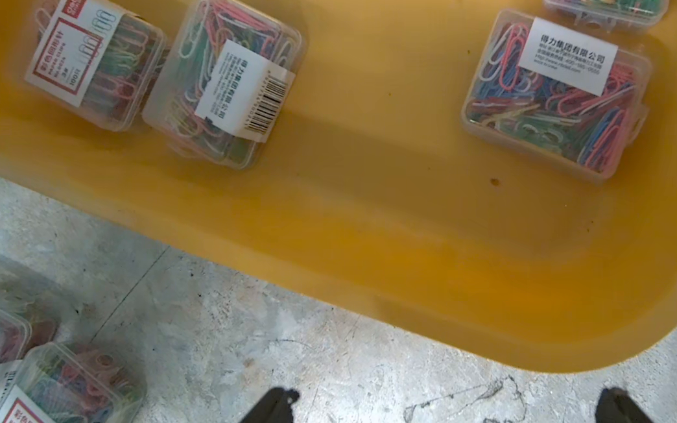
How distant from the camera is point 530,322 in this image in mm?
139

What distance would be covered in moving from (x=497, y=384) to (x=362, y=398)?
64 millimetres

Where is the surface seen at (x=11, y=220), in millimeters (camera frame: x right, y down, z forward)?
(-170, 2, 283)

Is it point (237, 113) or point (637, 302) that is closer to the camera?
point (637, 302)

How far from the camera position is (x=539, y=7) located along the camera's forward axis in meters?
0.184

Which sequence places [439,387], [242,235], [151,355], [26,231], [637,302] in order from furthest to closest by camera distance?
[26,231] > [151,355] > [439,387] > [242,235] > [637,302]

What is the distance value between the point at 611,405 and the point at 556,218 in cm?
11.6

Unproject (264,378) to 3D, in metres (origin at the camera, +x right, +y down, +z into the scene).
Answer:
(-0.032, 0.075, 0.236)

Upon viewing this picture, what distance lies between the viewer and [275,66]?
209mm

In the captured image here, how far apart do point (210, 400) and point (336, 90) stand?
0.514 ft

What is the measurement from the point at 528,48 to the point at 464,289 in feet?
0.310

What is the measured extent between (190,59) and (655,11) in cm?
20.9

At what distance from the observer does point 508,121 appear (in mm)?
173

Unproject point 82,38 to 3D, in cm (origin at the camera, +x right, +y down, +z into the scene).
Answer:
(-11.9, -7.9, 23.7)

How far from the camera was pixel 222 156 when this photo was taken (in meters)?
0.223

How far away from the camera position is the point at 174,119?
0.226 m

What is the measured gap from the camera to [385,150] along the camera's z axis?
212 millimetres

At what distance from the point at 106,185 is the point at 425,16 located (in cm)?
14.9

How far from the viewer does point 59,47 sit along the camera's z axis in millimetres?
242

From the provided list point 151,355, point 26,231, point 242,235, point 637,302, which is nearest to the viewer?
point 637,302

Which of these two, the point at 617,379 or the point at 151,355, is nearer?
the point at 617,379

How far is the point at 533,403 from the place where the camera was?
191 mm

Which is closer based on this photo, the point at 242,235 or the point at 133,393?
the point at 242,235
